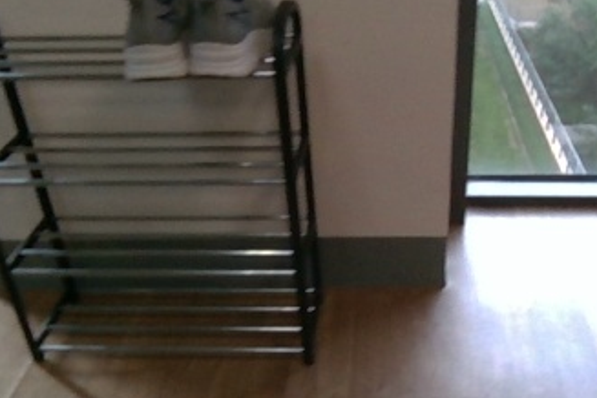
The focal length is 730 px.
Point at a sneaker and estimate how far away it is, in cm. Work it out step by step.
Location: (154, 44)
Opposite edges: (128, 23), (187, 23)
Span in pixels = 187 - 128 = 59 px
Physical span: about 7.5 cm
Distance = focal length * physical span / span in pixels = 730 * 7.5 / 59 = 92.8 cm
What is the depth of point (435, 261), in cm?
137.0
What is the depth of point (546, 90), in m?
1.525
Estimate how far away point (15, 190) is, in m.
1.254
